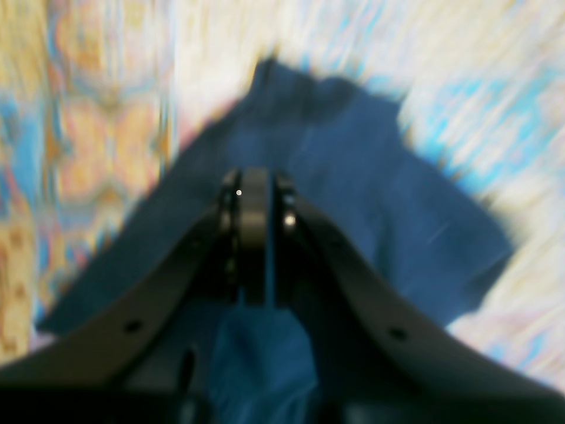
### how far is it the spot at column 88, row 162 to the spot at column 530, row 64
[mm] Reply in plain English.
The estimated distance from the spot at column 530, row 64 to the spot at column 88, row 162 is 334 mm.

### Less than 90 mm between the lens and the spot at column 88, row 162? Write 1 for yes and 0 for no.
0

### For this image, determine the depth of the spot at column 246, row 56. [mm] Reply in plain English.
Along the camera's viewing axis, the spot at column 246, row 56 is 222 mm out.

### What distance is the spot at column 379, row 100 from the camera at? [mm] Reply in plain English.
The spot at column 379, row 100 lies at roughly 233 mm from the camera.

### Is distance camera to the spot at column 523, row 287 smaller than 330 mm? Write 1 for yes and 0 for no.
1

